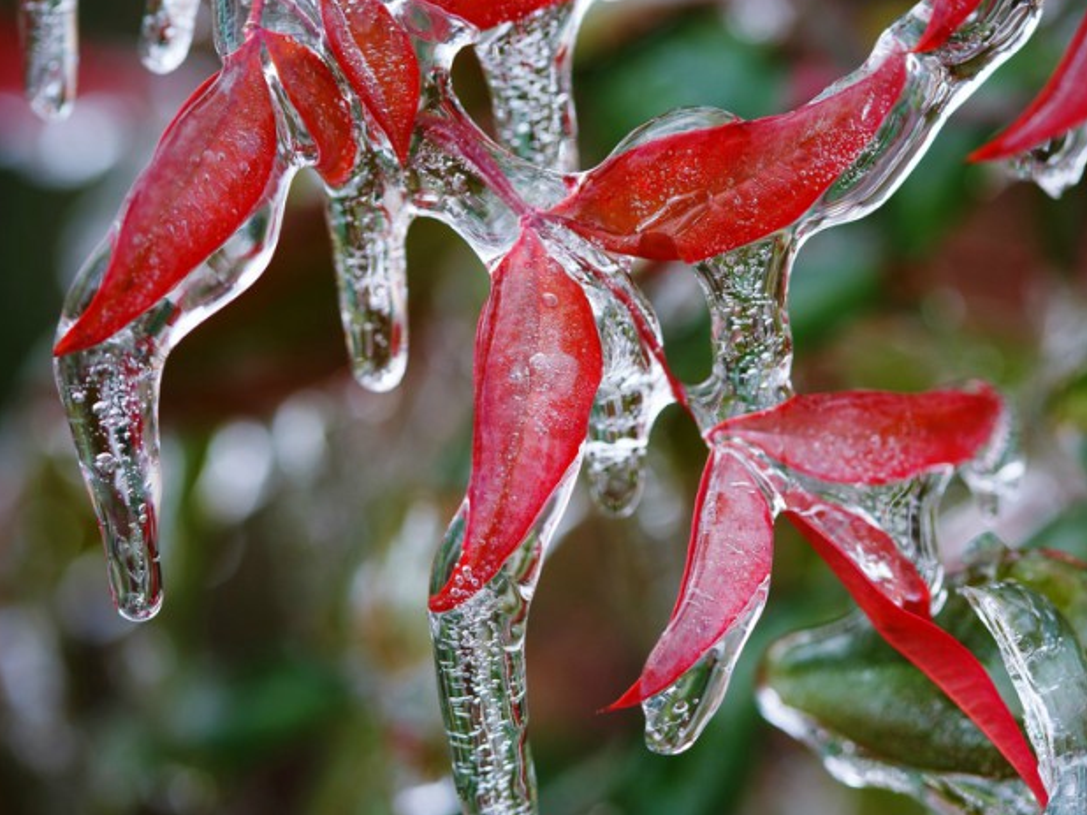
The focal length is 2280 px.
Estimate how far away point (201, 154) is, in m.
0.253
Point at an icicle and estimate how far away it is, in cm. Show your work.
Location: (134, 402)
Endpoints: (116, 606), (282, 169)
Span in the image = √((282 - 116)² + (606 - 169)²) = 467 px
True span ≈ 5.3 cm
Depth = focal length · true span / span in the image = 2280 · 5.3 / 467 = 25.9 cm
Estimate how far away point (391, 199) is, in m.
0.269
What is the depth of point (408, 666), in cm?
42.5
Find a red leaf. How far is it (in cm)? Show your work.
Location: (525, 409)
Endpoints: (461, 602), (535, 233)
Span in the image = √((535 - 461)² + (602 - 233)²) = 376 px
True span ≈ 4.2 cm
Depth = focal length · true span / span in the image = 2280 · 4.2 / 376 = 25.5 cm
